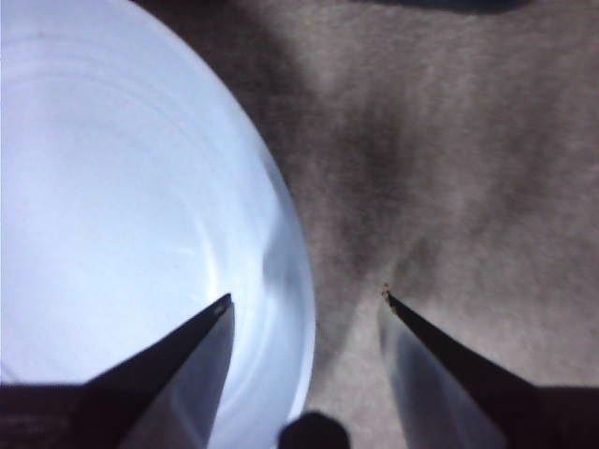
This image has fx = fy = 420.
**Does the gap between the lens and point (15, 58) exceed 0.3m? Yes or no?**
no

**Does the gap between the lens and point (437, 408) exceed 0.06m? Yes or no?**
yes

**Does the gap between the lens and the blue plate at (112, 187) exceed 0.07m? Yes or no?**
yes

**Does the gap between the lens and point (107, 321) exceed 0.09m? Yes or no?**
yes

